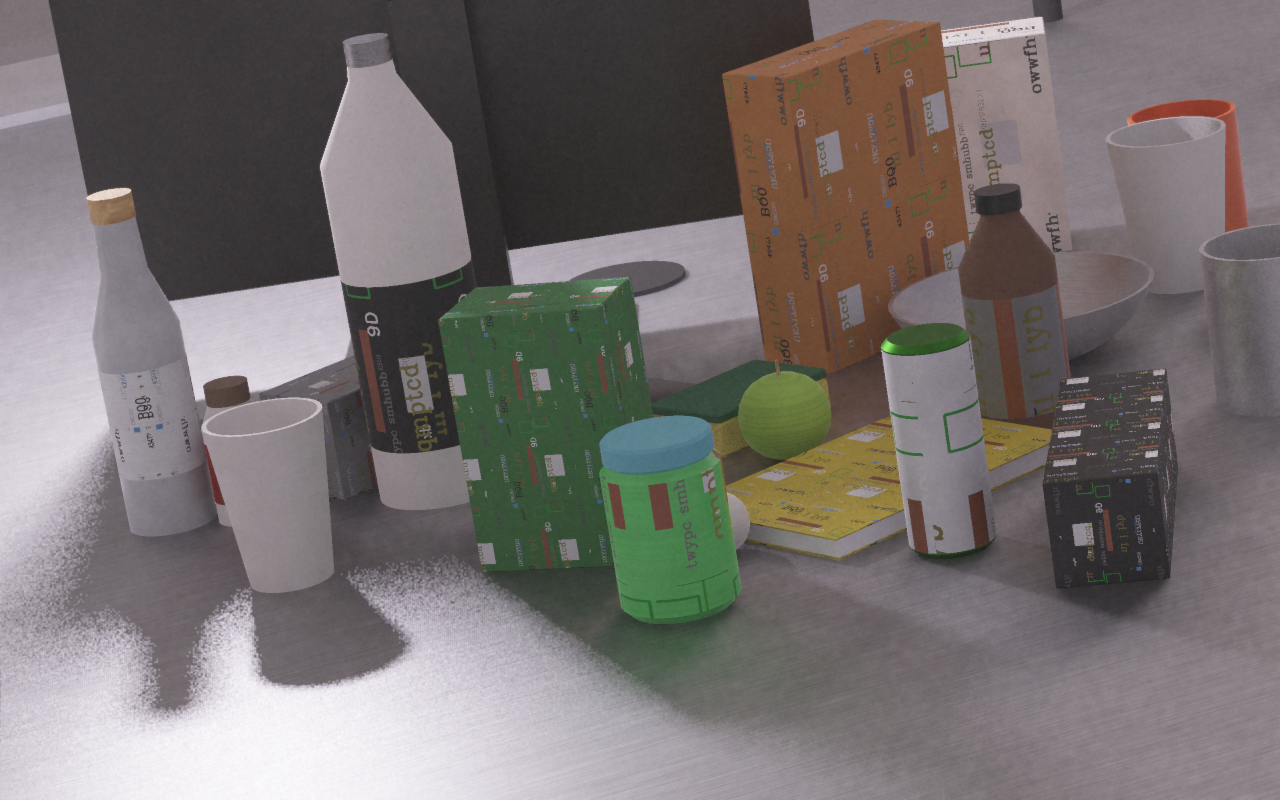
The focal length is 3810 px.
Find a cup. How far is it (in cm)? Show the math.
Location: (275, 490)
Endpoints: (259, 401), (286, 591)
Size in the image = √((286 − 259)² + (591 − 401)²) = 192 px
True size ≈ 12.6 cm
Depth = focal length × true size ÷ size in the image = 3810 × 12.6 ÷ 192 = 250.0 cm
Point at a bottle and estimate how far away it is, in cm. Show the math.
Location: (146, 381)
Endpoints: (107, 190), (176, 533)
Size in the image = √((176 − 107)² + (533 − 190)²) = 350 px
True size ≈ 23.6 cm
Depth = focal length × true size ÷ size in the image = 3810 × 23.6 ÷ 350 = 256.9 cm
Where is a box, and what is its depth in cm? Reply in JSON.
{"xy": [1111, 479], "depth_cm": 217.4}
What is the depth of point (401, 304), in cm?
249.1
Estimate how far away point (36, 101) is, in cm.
411.2
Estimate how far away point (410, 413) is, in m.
2.513
